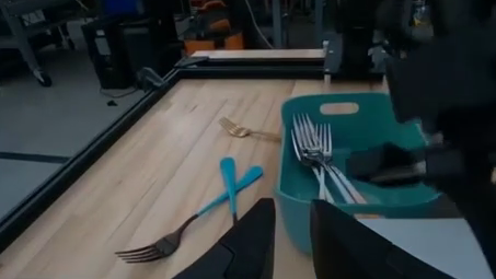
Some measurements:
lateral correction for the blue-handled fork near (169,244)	left
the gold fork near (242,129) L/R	left
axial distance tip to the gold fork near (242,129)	43.5 cm
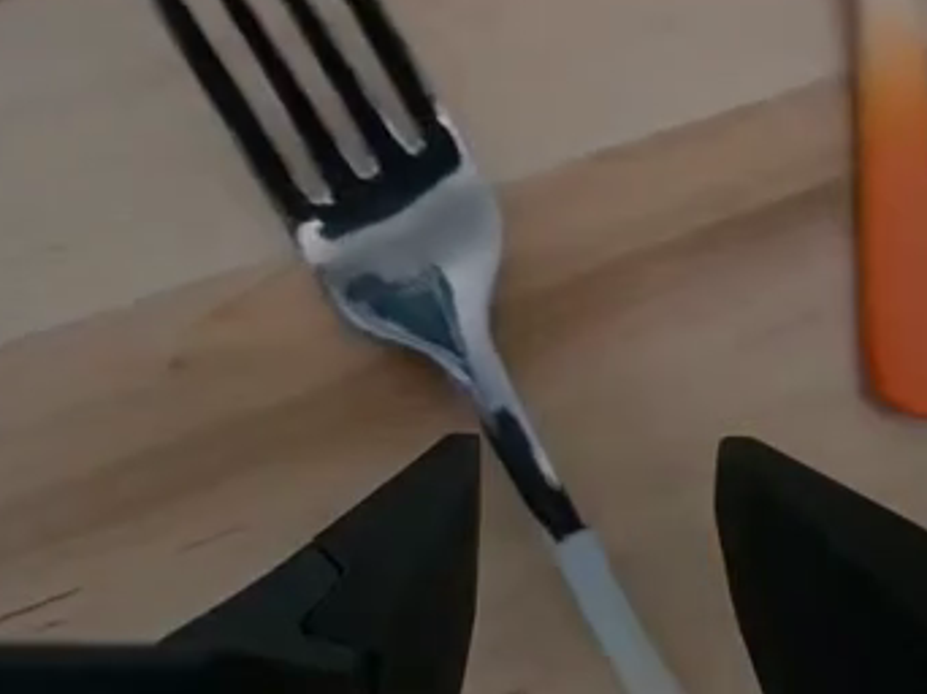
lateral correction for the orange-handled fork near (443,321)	left
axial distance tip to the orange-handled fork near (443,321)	1.4 cm
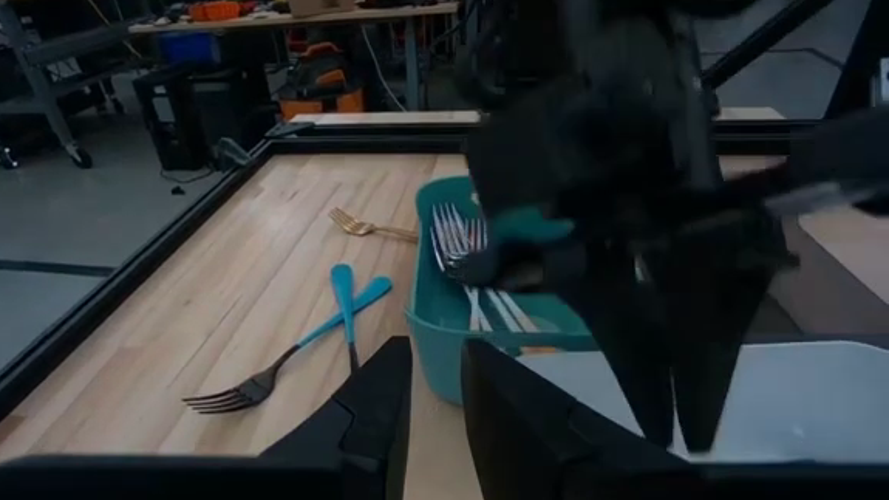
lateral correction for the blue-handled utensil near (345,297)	left
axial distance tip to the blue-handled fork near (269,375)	22.8 cm
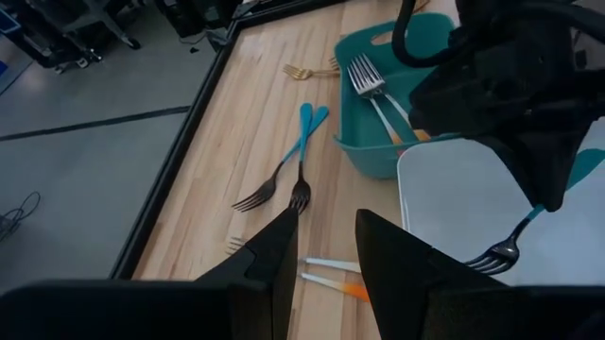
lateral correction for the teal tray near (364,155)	right
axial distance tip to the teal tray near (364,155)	20.9 cm
